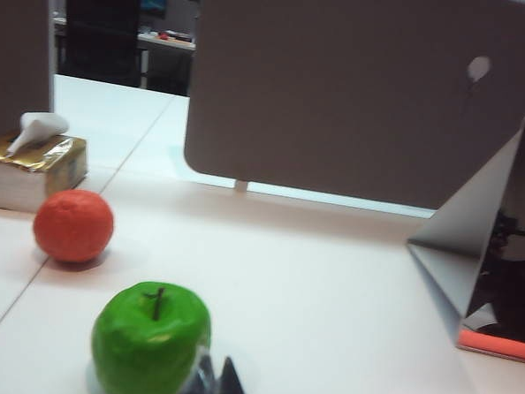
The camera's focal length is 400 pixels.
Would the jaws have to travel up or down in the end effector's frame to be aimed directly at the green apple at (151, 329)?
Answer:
Down
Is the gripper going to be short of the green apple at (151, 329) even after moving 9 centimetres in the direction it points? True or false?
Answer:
True
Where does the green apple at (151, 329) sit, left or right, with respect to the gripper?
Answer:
Left
